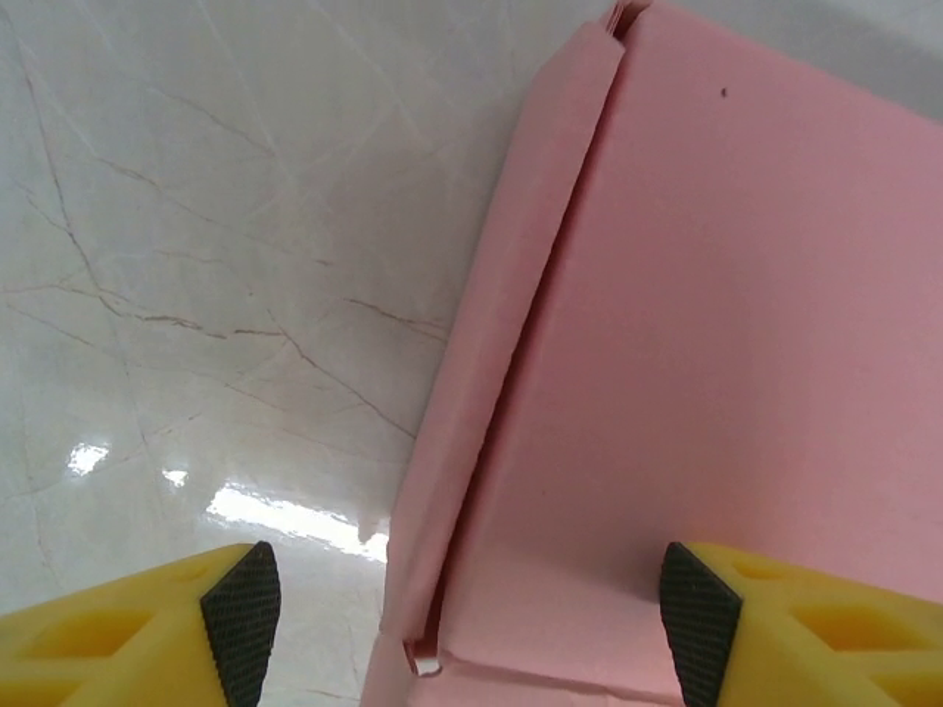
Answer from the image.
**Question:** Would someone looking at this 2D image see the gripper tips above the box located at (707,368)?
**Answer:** No.

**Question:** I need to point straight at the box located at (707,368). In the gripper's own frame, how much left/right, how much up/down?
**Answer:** Shift 39 millimetres to the right and 29 millimetres up.

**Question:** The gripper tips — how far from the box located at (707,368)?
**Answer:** I'd put it at 51 millimetres.

